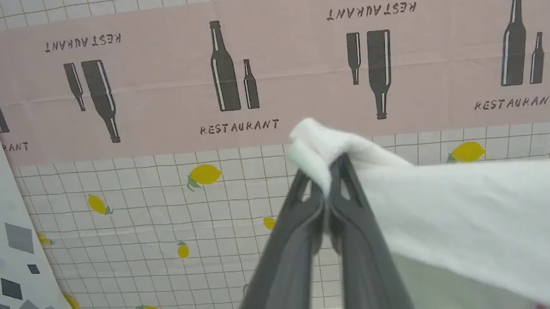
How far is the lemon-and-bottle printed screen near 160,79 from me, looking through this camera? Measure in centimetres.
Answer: 61.7
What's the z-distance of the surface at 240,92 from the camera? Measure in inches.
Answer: 23.9
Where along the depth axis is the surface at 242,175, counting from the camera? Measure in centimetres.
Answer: 67.2
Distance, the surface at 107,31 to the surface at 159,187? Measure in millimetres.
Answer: 319
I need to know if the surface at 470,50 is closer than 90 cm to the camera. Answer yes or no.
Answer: yes
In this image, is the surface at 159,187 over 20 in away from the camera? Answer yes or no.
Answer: yes
